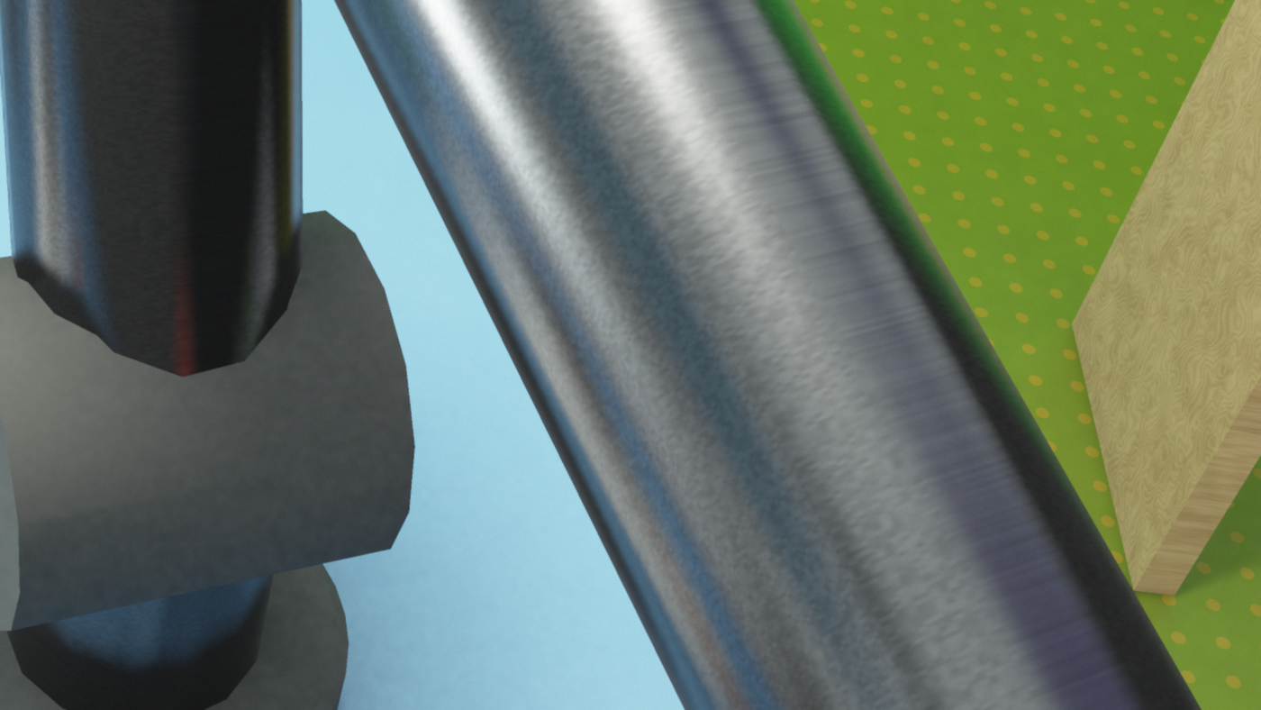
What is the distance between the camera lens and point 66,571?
0.641 m

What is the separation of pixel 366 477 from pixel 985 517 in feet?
1.007

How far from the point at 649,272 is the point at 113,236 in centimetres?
25.3

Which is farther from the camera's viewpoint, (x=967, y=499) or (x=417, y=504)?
(x=417, y=504)

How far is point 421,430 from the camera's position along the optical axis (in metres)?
0.891

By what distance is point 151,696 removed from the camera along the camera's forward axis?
2.377 ft

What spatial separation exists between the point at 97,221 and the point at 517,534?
0.279 metres

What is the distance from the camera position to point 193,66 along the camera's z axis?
609mm

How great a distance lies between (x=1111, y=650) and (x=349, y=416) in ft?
1.037

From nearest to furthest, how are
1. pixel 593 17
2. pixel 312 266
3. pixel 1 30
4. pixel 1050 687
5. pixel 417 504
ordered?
pixel 1050 687 < pixel 593 17 < pixel 1 30 < pixel 312 266 < pixel 417 504

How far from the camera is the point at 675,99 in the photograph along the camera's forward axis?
16.57 inches

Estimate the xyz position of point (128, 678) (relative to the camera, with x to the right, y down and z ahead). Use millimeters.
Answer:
(-148, 95, 715)

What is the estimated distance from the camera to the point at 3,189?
92.8 centimetres

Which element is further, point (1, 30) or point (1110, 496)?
point (1110, 496)

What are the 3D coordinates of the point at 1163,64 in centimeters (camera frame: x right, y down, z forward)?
(56.5, -30.8, 256.5)

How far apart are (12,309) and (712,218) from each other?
28.8 cm

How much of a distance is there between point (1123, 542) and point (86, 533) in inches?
59.94

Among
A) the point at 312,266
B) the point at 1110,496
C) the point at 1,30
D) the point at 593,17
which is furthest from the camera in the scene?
the point at 1110,496

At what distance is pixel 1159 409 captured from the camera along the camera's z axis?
2011 mm

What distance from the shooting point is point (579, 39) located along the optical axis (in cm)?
42.6

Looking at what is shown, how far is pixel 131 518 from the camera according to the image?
64.2 cm

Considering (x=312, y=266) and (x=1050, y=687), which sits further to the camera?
(x=312, y=266)

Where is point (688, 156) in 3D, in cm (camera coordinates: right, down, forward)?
(1.0, -3.4, 41.7)
